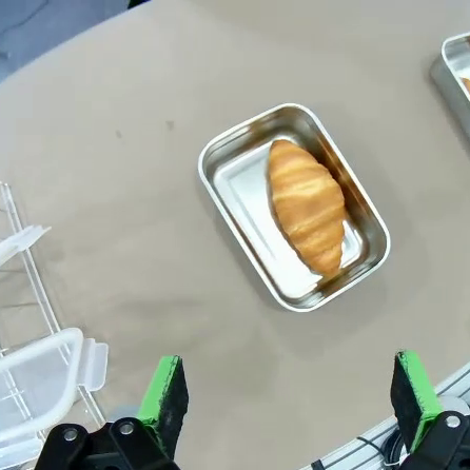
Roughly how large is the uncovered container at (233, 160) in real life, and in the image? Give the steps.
Physical span: about 19.0 cm
Edges: (243, 122), (346, 289)
Span in pixels = sqrt((346 - 243)^2 + (289 - 122)^2) = 196 px
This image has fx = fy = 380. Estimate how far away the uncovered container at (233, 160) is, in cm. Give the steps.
Distance from the camera = focal length * physical span / span in pixels = 380 * 19.0 / 196 = 36.8 cm
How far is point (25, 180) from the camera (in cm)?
36.9
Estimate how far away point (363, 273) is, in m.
0.36
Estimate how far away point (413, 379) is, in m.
0.11
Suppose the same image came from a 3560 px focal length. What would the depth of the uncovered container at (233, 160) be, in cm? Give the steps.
Distance from the camera = focal length * physical span / span in pixels = 3560 * 19.0 / 196 = 345.1 cm
